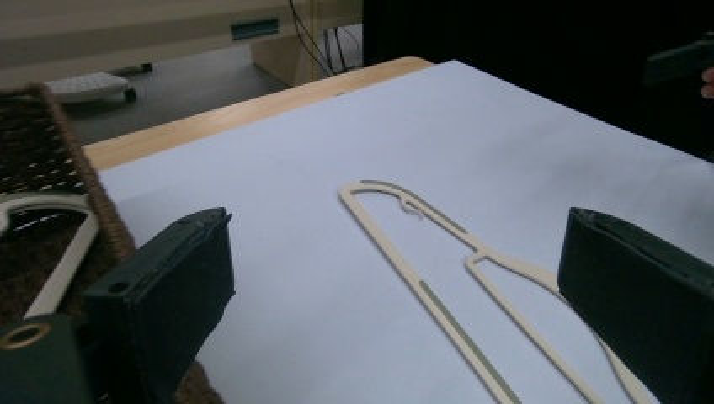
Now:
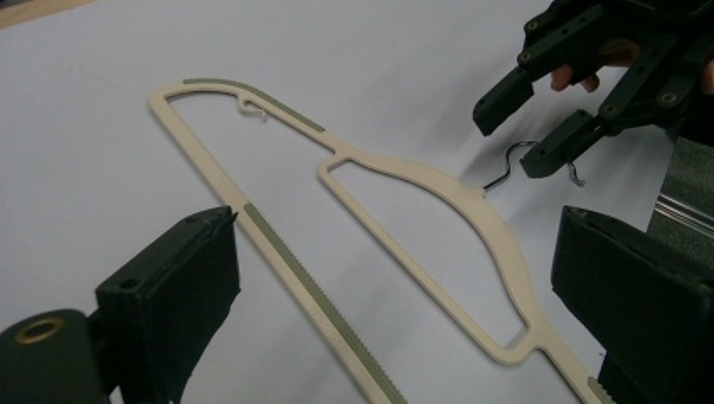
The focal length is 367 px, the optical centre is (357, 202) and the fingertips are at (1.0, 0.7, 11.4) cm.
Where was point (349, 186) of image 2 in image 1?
[490, 277]
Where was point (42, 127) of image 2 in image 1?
[270, 203]
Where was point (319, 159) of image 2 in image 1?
[465, 253]
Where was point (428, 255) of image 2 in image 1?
[553, 338]
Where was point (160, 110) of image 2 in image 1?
[349, 201]
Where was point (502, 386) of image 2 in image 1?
out of view
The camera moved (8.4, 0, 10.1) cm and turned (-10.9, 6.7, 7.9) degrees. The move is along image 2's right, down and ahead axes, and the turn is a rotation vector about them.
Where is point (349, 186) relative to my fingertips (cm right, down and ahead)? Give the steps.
Same point in image 1: (490, 277)
Lens distortion: small
Corrected for the turn = (490, 277) rotated by (10.9, -6.7, -7.9) degrees = (445, 190)
Parallax in x = 445 - 349 = 96 px
Pixels from centre = 445 - 357 = 88 px
Depth = (focal length · move right - pixels from centre · move ahead) / parallax = (367 · 8.4 - 88 · 10.1) / 96 = (3082.8 - 888.8) / 96 = 2194 / 96 = 22.9 cm
Right of the camera = (x - centre x) · depth / focal length = (349 - 357) · 22.9 / 367 = -0.5 cm
Down from the camera = (y - centre y) · depth / focal length = (186 - 202) · 22.9 / 367 = -1.0 cm
From the fingertips = (right, down, depth) - fingertips = (-0.5, -1.0, 22.9) - (1.0, 0.7, 11.4) = (-1.5, -1.7, 11.5) cm
Is that point where the fingertips would close? no
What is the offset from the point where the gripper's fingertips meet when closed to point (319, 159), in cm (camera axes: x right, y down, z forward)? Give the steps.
Same point in image 1: (465, 253)
Lens distortion: small
Corrected for the turn = (465, 253) rotated by (10.9, -6.7, -7.9) degrees = (420, 171)
Parallax in x = 420 - 319 = 101 px
Pixels from centre = 420 - 357 = 63 px
Depth = (focal length · move right - pixels from centre · move ahead) / parallax = (367 · 8.4 - 63 · 10.1) / 101 = (3082.8 - 636.3) / 101 = 2446.5 / 101 = 24.2 cm
Right of the camera = (x - centre x) · depth / focal length = (319 - 357) · 24.2 / 367 = -2.5 cm
Down from the camera = (y - centre y) · depth / focal length = (159 - 202) · 24.2 / 367 = -2.8 cm
From the fingertips = (right, down, depth) - fingertips = (-2.5, -2.8, 24.2) - (1.0, 0.7, 11.4) = (-3.5, -3.5, 12.8) cm
Is that point where the fingertips would close? no
